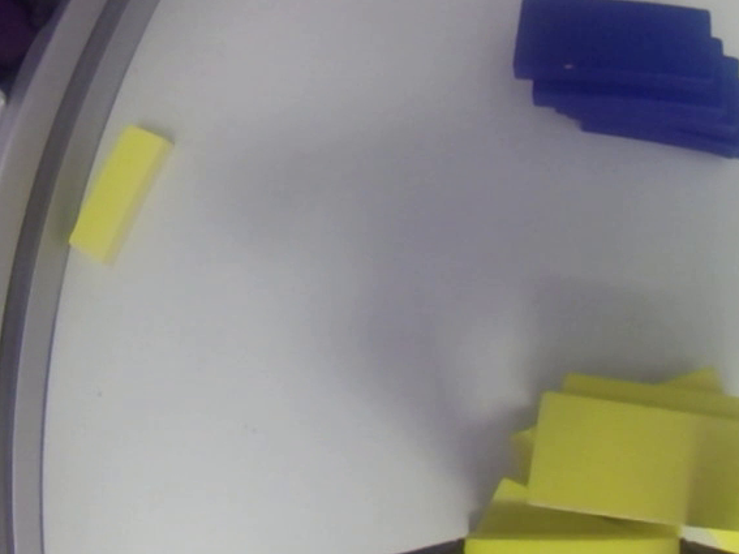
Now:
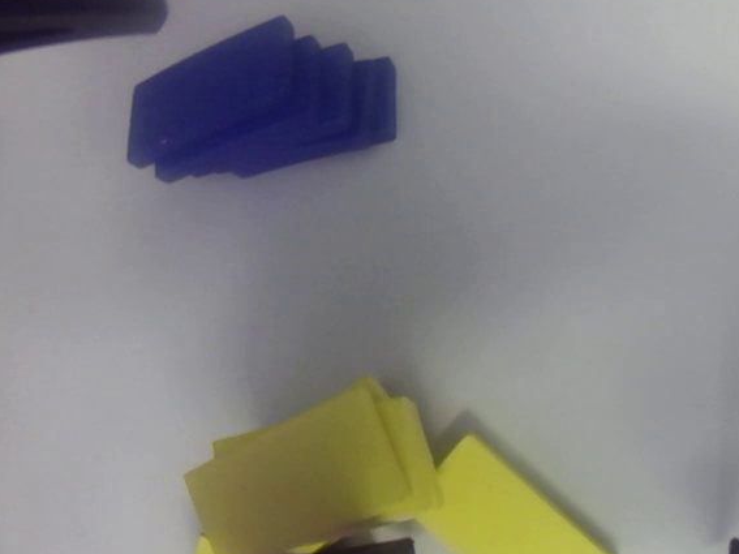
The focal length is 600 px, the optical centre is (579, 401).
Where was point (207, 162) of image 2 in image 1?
[587, 105]
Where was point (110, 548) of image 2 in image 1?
[294, 455]
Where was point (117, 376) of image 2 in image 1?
[371, 274]
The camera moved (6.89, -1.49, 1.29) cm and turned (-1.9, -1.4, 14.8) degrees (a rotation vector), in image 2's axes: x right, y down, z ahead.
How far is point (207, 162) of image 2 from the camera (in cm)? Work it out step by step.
Same point in image 1: (587, 105)
Lens distortion: too large to triangulate
Estimated depth ≈ 10.5 cm
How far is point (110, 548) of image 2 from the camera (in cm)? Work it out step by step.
Same point in image 1: (294, 455)
Lens distortion: too large to triangulate
Estimated depth ≈ 12.4 cm
